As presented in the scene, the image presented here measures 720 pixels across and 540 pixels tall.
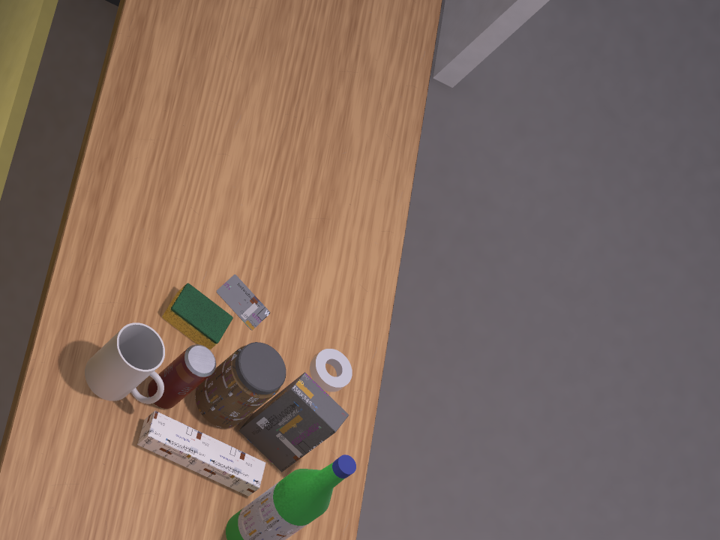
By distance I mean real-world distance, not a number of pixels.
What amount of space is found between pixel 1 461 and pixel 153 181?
589mm

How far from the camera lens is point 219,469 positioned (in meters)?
3.374

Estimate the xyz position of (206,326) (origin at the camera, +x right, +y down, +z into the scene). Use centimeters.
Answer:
(-24.0, 8.9, 347.7)

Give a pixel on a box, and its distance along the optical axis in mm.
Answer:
(201, 453), 3368 mm

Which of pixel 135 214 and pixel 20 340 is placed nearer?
pixel 135 214

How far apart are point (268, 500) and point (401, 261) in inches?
63.75

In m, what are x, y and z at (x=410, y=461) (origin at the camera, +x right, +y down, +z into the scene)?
(0.105, 0.397, 4.607)

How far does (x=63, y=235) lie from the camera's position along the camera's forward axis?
11.344 feet

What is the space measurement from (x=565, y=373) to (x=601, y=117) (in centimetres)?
74.8

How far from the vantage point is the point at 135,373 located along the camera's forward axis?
329.0 centimetres

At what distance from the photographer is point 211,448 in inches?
133.14

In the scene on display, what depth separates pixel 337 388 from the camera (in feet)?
11.761

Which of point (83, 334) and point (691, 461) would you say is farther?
point (691, 461)

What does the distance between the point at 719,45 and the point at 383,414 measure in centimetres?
165.8

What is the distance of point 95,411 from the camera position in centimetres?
334.8

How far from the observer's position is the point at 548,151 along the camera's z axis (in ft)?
17.135

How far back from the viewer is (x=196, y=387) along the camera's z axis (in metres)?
3.359
